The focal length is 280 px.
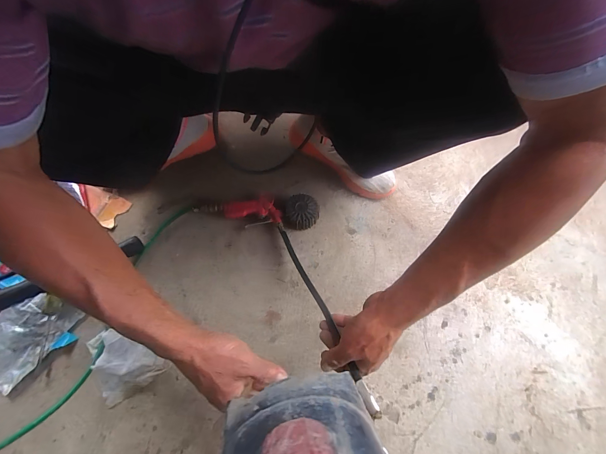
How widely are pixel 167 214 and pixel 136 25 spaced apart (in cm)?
40.8

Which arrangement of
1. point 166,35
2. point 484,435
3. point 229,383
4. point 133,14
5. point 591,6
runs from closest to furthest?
1. point 591,6
2. point 133,14
3. point 166,35
4. point 229,383
5. point 484,435

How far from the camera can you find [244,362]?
308mm

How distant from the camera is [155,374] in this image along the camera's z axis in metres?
0.462

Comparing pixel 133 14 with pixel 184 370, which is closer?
pixel 133 14

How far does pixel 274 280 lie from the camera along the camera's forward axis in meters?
0.540

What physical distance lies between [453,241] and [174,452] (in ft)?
1.652

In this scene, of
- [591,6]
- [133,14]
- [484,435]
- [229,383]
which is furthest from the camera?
[484,435]

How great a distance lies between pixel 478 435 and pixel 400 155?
1.558 feet

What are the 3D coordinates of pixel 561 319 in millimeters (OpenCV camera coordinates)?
(494, 177, 538)

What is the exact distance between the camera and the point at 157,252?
0.549 metres

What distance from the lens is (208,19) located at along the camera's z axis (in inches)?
9.45

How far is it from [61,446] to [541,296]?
2.871ft

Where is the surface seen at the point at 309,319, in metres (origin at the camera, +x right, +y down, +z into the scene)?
(0.013, 0.168, 0.509)

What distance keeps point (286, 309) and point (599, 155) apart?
1.462 ft

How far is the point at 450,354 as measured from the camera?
1.623 feet

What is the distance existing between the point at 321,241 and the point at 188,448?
40.3 cm

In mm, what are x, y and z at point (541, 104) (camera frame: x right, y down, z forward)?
(197, -101, 233)

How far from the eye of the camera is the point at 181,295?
520mm

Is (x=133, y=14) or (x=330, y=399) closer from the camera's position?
(x=330, y=399)

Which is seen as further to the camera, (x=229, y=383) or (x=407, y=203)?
(x=407, y=203)

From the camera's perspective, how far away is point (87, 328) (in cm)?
49.3

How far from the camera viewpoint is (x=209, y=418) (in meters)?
0.450
